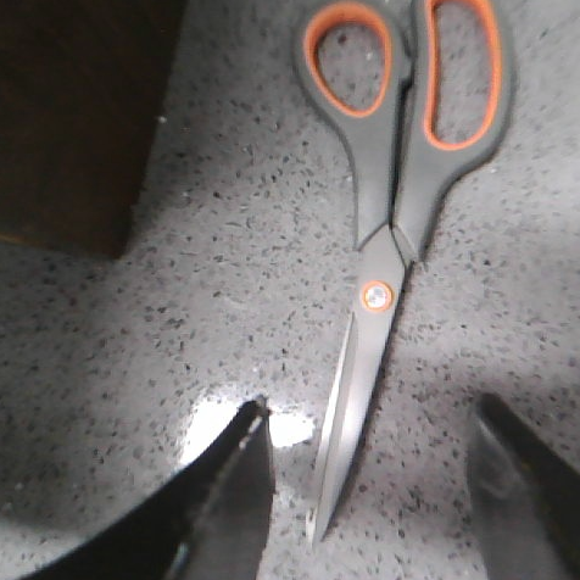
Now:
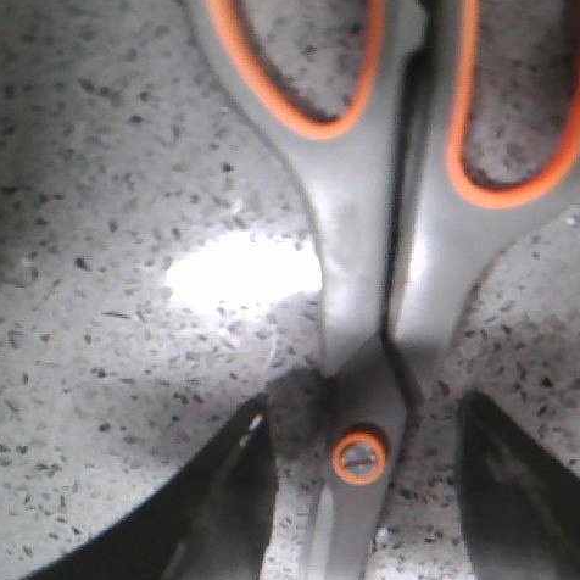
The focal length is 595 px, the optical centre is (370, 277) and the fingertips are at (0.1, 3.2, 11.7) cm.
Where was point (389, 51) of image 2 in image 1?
[393, 76]
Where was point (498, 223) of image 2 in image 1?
[452, 159]
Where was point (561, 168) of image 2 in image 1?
[483, 130]
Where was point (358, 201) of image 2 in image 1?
[376, 149]
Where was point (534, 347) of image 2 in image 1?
[478, 242]
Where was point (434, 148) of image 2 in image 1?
[416, 122]
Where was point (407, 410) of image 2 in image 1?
[404, 268]
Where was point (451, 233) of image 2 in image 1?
[426, 165]
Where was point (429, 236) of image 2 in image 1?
[414, 167]
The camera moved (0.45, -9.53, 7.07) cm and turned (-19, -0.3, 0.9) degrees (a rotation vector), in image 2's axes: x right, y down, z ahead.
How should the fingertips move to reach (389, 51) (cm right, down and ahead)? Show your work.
Match in image 1: (393, 76)
Lens distortion: small
Corrected for the turn = (393, 76) rotated by (19, 0.3, -0.9) degrees = (395, -183)
Shift in y = -183 - 51 = -234 px
Pixels from centre = -183 - 277 = -460 px
Depth = (focal length * move down - pixels from centre * move ahead) / shift = (595 * (-9.53) - (-460) * 7.07) / (-234) = (-5670.35 - (-3252.2)) / (-234) = -2418.15 / (-234) = 10.3 cm
Right of the camera = (x - centre x) * depth / focal length = (389 - 370) * 10.3 / 595 = 0.3 cm
Down from the camera = (y - centre y) * depth / focal length = (51 - 277) * 10.3 / 595 = -3.9 cm
Offset = (right, down, depth) - fingertips = (0.3, -3.9, 10.3) - (0.1, 3.2, 11.7) = (0.2, -7.1, -1.4) cm
Would the fingertips close on that exact spot? no
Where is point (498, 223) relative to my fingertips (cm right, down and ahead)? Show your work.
Match in image 1: (452, 159)
Lens distortion: small
Corrected for the turn = (452, 159) rotated by (19, 0.3, -0.9) degrees = (463, -71)
Shift in y = -71 - 223 = -294 px
Pixels from centre = -71 - 277 = -348 px
Depth = (focal length * move down - pixels from centre * move ahead) / shift = (595 * (-9.53) - (-348) * 7.07) / (-294) = (-5670.35 - (-2460.36)) / (-294) = -3209.99 / (-294) = 10.9 cm
Right of the camera = (x - centre x) * depth / focal length = (498 - 370) * 10.9 / 595 = 2.3 cm
Down from the camera = (y - centre y) * depth / focal length = (223 - 277) * 10.9 / 595 = -1.0 cm
Offset = (right, down, depth) - fingertips = (2.3, -1.0, 10.9) - (0.1, 3.2, 11.7) = (2.2, -4.2, -0.8) cm
Would the fingertips close on that exact spot? no
